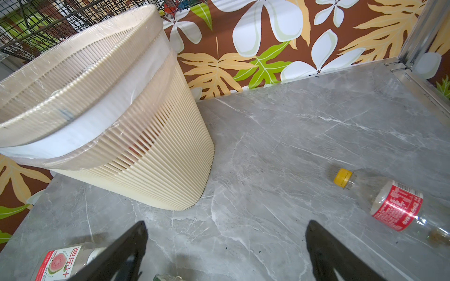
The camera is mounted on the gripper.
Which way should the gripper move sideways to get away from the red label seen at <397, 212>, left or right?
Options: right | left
left
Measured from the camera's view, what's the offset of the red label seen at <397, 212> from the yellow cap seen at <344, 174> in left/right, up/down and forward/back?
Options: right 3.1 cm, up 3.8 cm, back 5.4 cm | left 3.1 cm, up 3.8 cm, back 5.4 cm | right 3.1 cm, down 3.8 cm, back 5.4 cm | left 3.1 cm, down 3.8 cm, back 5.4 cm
right 3.1 cm, down 3.8 cm, back 5.4 cm
